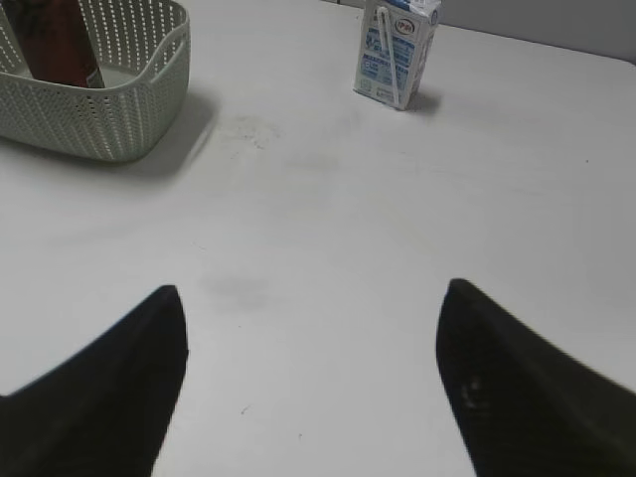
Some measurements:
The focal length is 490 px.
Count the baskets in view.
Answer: There is one basket.
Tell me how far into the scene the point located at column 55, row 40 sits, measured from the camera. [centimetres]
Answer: Close to 38.1 centimeters.
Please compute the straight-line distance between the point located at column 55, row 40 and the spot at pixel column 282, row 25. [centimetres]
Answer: Roughly 30.3 centimeters.
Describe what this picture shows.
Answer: A pale tabletop seen between two dark gripper fingers, with a grey basket holding a dark reddish-brown item at the top left and a small drink carton near the top.
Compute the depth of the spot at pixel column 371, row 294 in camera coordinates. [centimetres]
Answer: Roughly 37.1 centimeters from the viewpoint.
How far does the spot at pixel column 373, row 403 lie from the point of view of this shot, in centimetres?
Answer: I'd say 31.7 centimeters.
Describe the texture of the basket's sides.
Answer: The basket's sides have a woven-looking texture with many small holes.
